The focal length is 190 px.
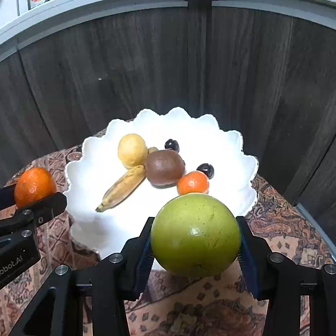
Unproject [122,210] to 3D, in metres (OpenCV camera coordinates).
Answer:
(-0.072, 0.065, 0.290)

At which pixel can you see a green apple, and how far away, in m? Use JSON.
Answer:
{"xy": [195, 233], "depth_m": 0.082}

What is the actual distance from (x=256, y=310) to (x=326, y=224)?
0.688 ft

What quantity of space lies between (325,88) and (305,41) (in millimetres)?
75

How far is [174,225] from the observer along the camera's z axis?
0.086 m

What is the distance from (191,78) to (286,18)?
329mm

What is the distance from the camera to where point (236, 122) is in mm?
420

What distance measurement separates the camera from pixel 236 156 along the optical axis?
281mm

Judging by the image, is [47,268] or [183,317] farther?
[47,268]

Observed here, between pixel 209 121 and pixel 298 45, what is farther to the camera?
pixel 209 121

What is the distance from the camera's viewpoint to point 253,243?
8.0cm

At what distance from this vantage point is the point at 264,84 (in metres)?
0.290

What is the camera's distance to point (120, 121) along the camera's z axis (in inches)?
13.69

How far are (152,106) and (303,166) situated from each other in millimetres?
401

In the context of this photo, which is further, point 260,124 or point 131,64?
point 131,64

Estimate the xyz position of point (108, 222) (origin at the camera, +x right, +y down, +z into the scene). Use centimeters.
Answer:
(-9.1, 8.0, 27.4)

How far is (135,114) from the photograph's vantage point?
0.505 metres

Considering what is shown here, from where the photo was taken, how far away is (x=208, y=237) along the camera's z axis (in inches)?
3.17
